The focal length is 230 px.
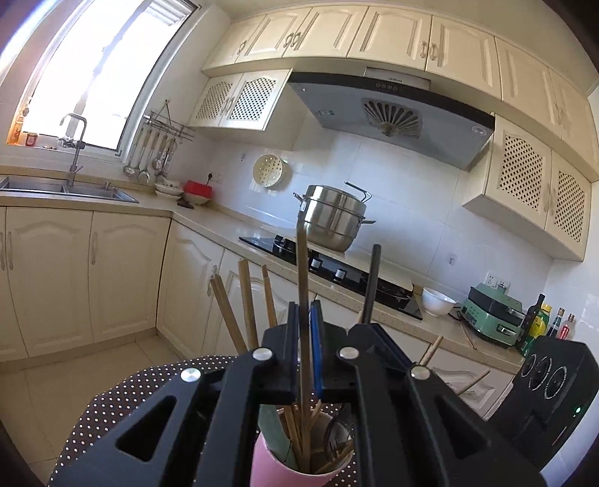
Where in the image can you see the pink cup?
[279,466]

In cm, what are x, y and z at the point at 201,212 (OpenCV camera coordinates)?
(-58.4, -22.2, 125.0)

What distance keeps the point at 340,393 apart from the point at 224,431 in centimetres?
4.0

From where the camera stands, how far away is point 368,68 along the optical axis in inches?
31.38

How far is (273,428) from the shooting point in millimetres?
127

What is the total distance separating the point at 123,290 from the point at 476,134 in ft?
5.478

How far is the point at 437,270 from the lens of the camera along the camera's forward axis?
1046mm

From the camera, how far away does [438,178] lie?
3.359 ft

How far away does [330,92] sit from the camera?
826mm

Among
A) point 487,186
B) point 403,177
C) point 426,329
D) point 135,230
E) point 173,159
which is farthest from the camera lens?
point 173,159

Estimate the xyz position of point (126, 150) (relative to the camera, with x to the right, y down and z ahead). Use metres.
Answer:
(-1.114, -0.636, 1.051)

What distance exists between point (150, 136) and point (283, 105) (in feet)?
2.933

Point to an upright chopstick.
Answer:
(302, 299)

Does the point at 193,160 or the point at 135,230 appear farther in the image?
the point at 193,160

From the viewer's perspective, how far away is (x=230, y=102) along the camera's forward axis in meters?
1.193

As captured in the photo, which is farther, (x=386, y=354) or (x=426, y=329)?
(x=426, y=329)

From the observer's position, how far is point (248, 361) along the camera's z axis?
78 mm

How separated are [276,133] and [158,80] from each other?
3.040 feet

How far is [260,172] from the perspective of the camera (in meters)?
1.413
